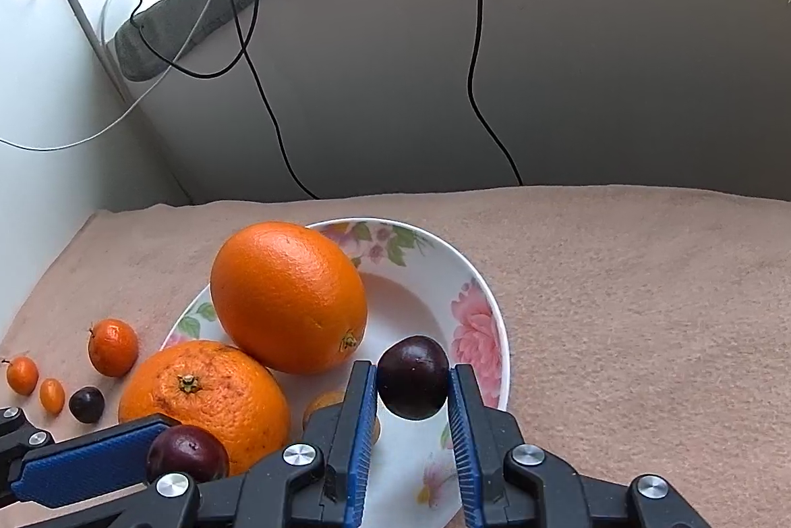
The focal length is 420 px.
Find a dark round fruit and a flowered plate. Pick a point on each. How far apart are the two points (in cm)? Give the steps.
Dark round fruit: pixel (413, 369), depth ~ 11.3 cm
Flowered plate: pixel (421, 287), depth ~ 18.8 cm
Offset across the image ~ 2.0 cm
Depth offset = 18.8 - 11.3 = 7.5 cm
Total distance = sqrt(offset across the image**2 + depth offset**2) = sqrt(2.0**2 + 7.5**2) = 7.8 cm
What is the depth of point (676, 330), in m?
0.16
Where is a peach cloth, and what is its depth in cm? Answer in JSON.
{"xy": [750, 351], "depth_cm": 13.7}
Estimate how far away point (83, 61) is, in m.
0.38
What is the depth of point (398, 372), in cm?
11.4
